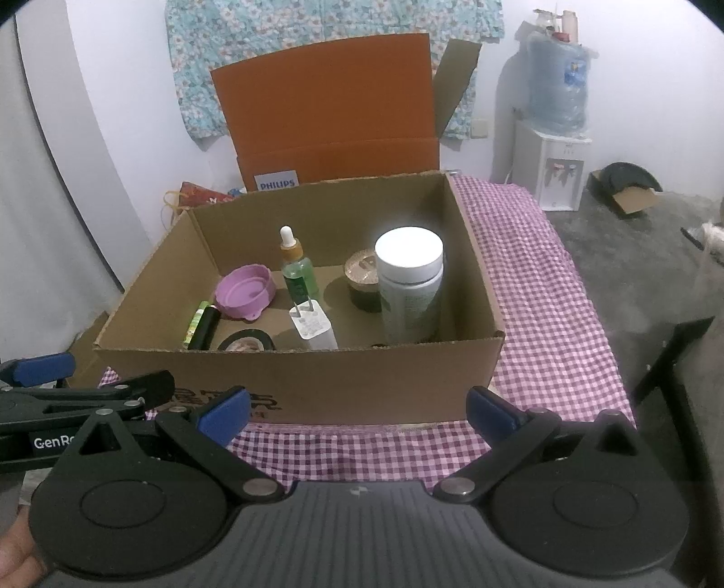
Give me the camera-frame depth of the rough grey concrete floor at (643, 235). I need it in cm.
roughly 109 centimetres
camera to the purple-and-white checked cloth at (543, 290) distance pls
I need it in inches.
roughly 13 inches
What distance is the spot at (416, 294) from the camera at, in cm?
roughly 23 centimetres
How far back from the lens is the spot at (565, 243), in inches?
roughly 44 inches
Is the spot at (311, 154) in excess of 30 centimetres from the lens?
yes
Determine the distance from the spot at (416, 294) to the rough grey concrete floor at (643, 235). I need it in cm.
roughly 153 centimetres
